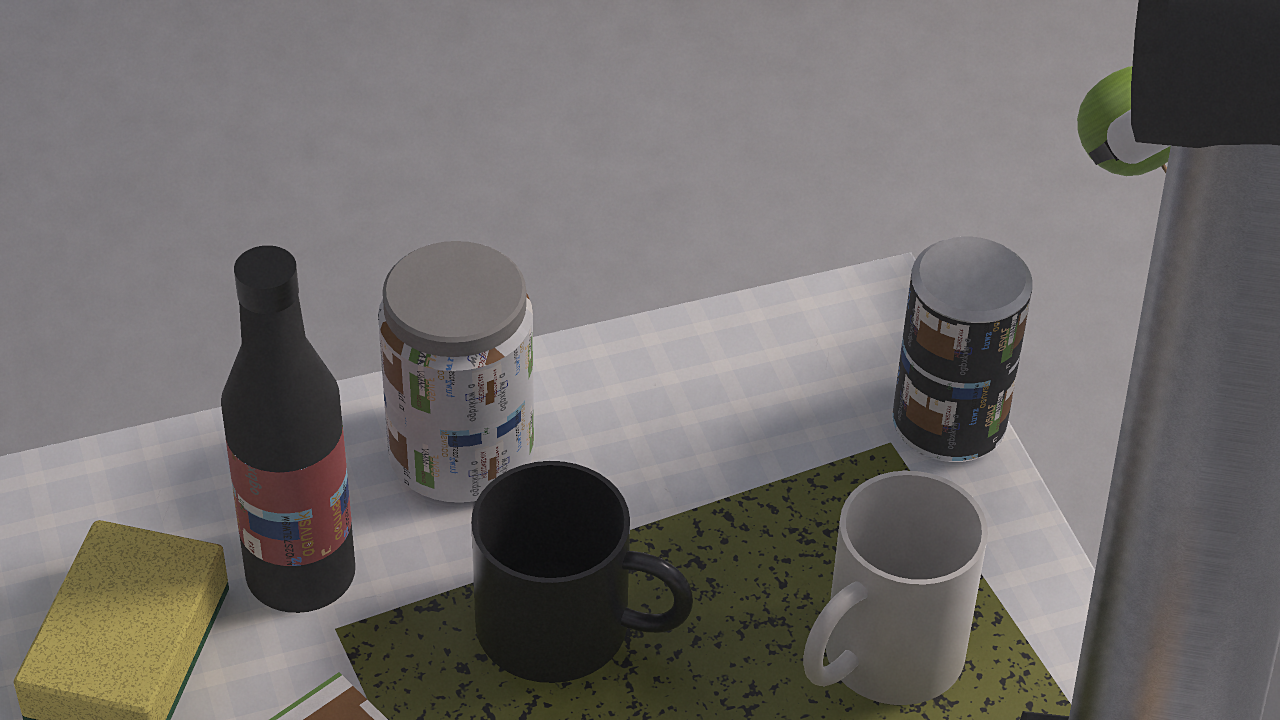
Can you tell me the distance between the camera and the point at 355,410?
4.936 ft

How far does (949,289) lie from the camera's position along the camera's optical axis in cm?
141.0

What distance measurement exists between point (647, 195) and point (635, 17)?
0.918ft

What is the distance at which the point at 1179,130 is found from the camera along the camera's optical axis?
3.177 feet

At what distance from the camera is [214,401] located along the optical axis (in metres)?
2.399

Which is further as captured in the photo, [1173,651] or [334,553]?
[334,553]

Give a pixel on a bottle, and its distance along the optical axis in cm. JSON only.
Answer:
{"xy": [285, 446], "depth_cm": 130.6}

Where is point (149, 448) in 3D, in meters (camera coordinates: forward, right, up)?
(1.481, -0.279, -0.050)

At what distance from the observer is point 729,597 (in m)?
1.415

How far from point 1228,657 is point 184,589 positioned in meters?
0.556

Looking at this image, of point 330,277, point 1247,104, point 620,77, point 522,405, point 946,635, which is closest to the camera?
point 1247,104

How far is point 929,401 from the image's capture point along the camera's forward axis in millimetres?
1452

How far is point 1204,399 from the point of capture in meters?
1.032

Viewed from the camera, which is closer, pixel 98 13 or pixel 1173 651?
pixel 1173 651

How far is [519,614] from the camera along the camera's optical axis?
1.336m

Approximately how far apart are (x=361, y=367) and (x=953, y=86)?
0.720 metres

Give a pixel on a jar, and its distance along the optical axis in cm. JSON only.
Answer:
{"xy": [456, 369], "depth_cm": 137.3}

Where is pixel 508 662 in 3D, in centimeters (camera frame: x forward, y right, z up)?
(137.1, -6.9, -15.9)

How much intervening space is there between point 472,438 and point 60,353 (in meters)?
1.119
